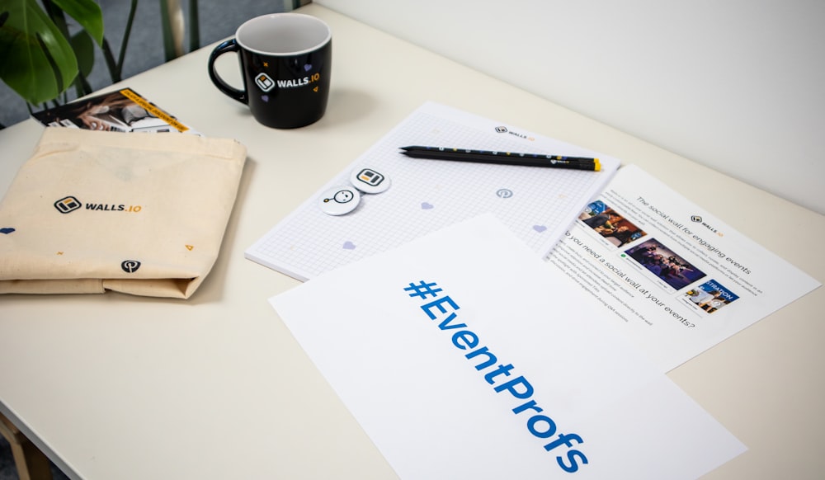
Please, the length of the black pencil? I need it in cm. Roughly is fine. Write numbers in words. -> Eighteen centimetres.
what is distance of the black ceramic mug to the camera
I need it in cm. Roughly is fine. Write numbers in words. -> Seventy-six centimetres.
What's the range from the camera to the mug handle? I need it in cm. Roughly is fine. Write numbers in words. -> Eighty-one centimetres.
